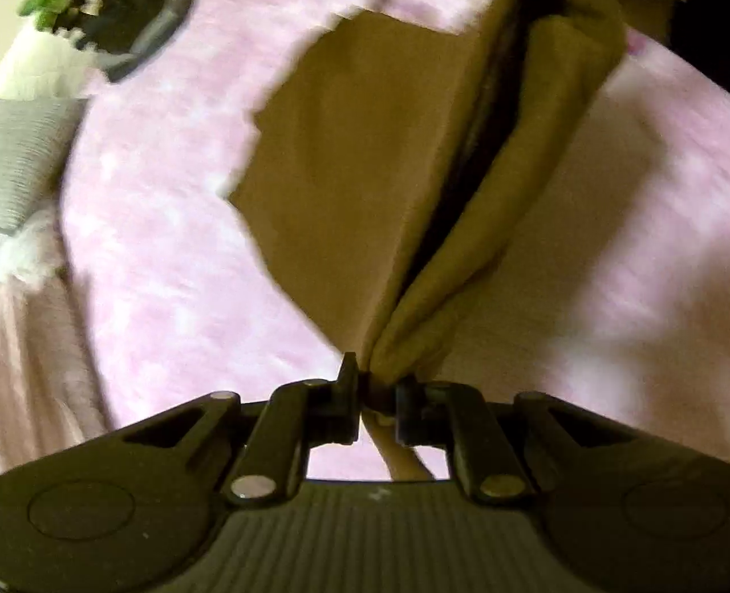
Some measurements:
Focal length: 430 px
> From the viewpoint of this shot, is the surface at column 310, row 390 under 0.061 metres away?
No.
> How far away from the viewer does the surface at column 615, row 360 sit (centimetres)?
23.5
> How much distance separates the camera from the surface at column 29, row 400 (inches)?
18.1
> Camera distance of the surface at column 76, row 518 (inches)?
1.9
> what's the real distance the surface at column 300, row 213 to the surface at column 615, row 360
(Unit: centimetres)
27.3
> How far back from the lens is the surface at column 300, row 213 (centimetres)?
36.5
